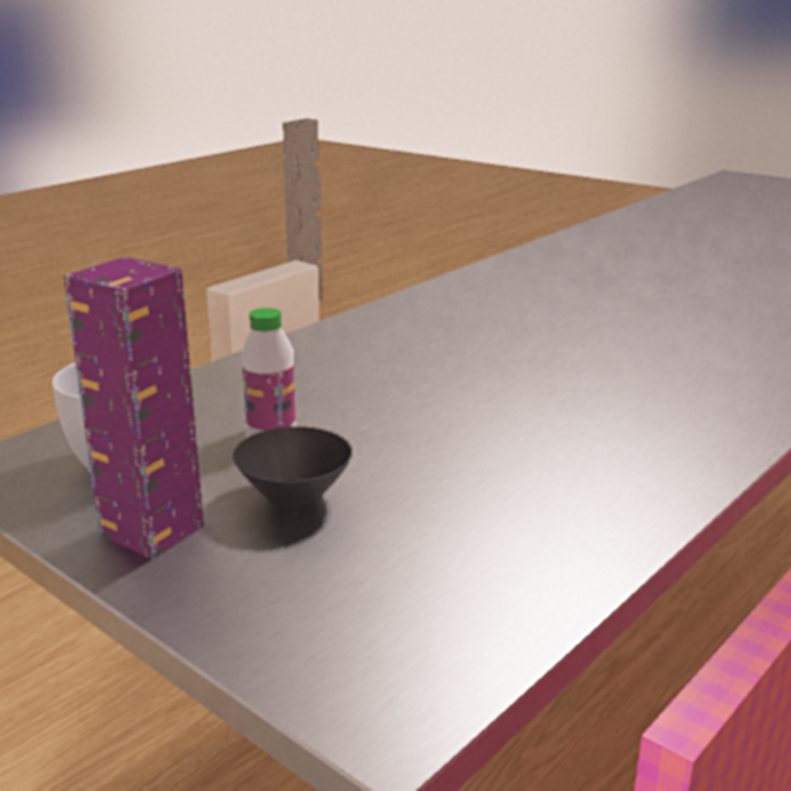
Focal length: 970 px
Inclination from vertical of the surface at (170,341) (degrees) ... 0°
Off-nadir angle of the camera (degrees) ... 66°
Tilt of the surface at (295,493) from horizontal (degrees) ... 55°
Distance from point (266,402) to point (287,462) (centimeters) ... 7.3 centimeters
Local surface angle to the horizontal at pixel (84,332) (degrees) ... 90°
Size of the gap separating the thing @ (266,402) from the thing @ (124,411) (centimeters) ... 13.7 centimeters
